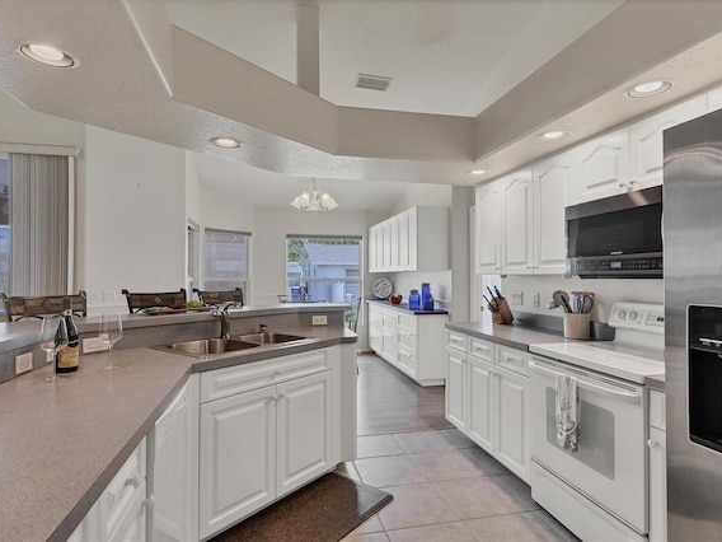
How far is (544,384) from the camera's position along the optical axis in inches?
91.9

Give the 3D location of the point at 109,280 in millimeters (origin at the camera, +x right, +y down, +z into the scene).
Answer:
(-2452, 93, 4114)

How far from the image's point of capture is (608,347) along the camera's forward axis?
238 cm

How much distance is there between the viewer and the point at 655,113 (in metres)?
2.09

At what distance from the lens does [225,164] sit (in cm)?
552

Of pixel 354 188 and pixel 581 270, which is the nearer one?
pixel 581 270

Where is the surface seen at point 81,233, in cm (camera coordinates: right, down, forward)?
(-264, -35, 398)

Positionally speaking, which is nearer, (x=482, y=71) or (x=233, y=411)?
(x=233, y=411)

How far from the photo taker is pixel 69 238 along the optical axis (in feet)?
12.9

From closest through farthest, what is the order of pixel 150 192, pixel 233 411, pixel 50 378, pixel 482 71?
pixel 50 378 < pixel 233 411 < pixel 482 71 < pixel 150 192

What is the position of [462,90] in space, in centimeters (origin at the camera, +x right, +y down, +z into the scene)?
(92, -164, 385)

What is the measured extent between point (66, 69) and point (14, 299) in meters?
1.89

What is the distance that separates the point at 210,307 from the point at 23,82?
1.88 metres

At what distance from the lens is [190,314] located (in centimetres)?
267

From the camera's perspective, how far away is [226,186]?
6.14m

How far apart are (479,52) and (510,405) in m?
2.56

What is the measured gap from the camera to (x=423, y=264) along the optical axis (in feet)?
17.4

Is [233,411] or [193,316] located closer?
[233,411]

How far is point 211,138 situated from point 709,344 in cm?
246

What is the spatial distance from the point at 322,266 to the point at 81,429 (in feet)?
20.6

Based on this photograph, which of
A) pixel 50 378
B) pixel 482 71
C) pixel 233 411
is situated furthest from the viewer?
pixel 482 71

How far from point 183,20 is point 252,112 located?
118cm

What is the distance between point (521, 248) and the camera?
3.14 meters
